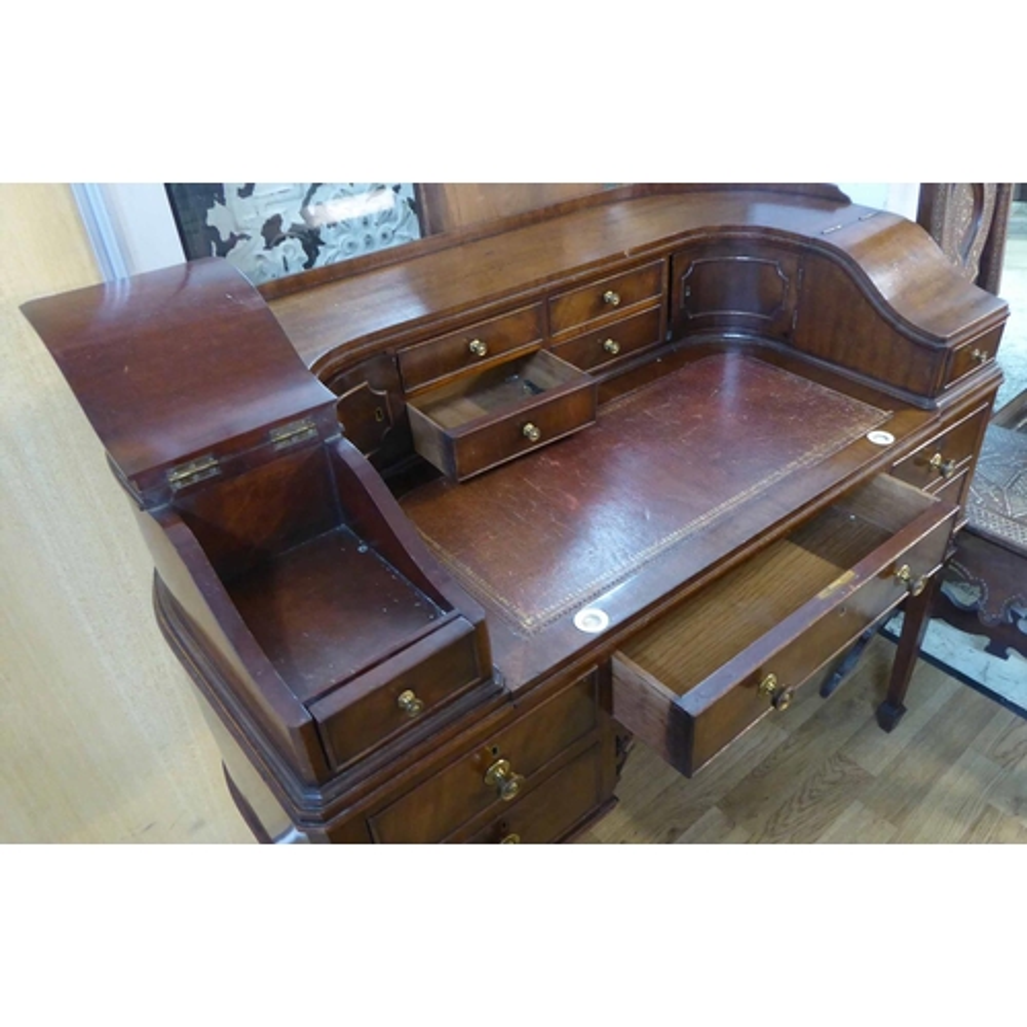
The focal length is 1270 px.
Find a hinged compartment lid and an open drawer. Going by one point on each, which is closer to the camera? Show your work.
Hinged compartment lid: at (179, 372), depth ≈ 127.2 cm
Open drawer: at (777, 623), depth ≈ 145.7 cm
Depths: 127.2 < 145.7
Answer: hinged compartment lid
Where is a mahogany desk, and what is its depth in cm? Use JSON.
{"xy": [535, 489], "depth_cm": 153.1}
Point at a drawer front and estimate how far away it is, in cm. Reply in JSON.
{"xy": [777, 652], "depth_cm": 135.6}
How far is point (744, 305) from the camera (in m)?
1.813
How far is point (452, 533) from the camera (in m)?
1.475
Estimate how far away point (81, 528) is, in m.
1.537
